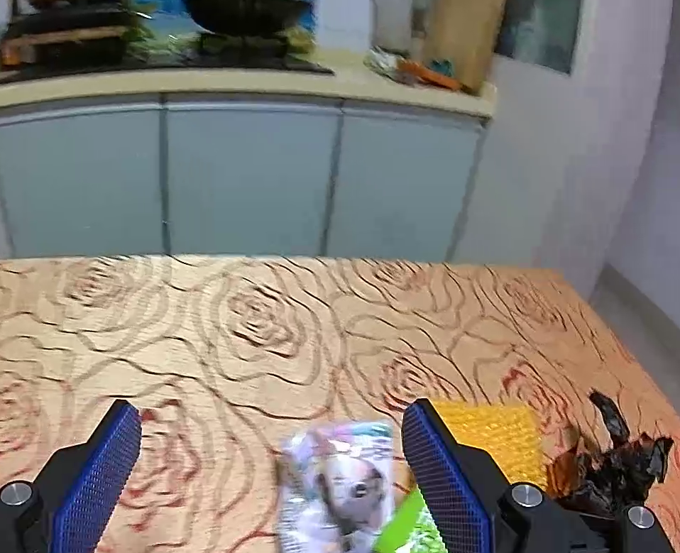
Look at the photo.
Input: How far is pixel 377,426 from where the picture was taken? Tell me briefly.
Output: From the lens, pixel 377,426 is about 18.9cm away.
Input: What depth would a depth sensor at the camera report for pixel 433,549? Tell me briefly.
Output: The distance from the camera to pixel 433,549 is 15.8cm.
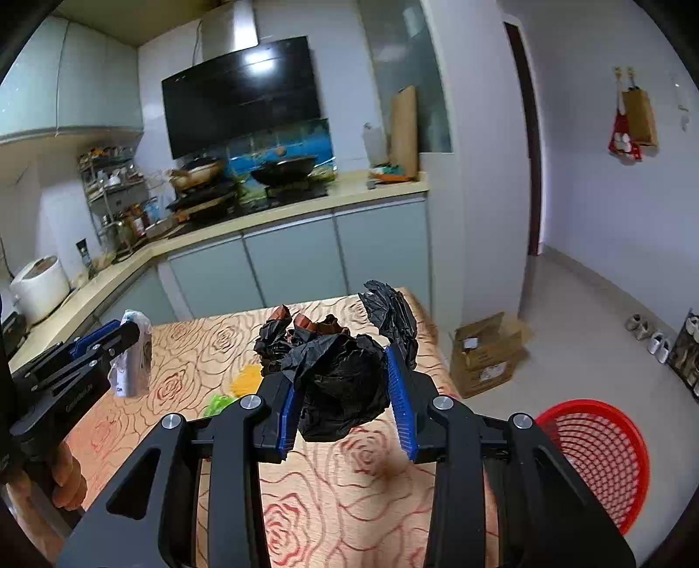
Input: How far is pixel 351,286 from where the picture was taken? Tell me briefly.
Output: From the lens, pixel 351,286 is about 114.1cm away.
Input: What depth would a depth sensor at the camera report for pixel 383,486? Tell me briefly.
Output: The distance from the camera to pixel 383,486 is 20.1cm.
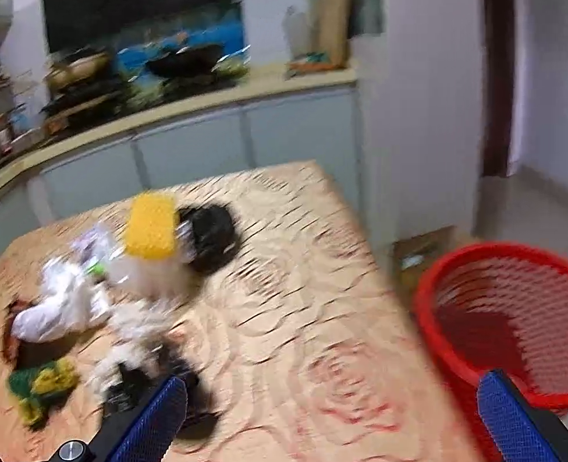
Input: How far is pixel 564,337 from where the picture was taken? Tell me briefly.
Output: From the lens, pixel 564,337 is about 28.8cm away.
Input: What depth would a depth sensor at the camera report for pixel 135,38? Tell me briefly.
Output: The distance from the camera to pixel 135,38 is 136.3cm.
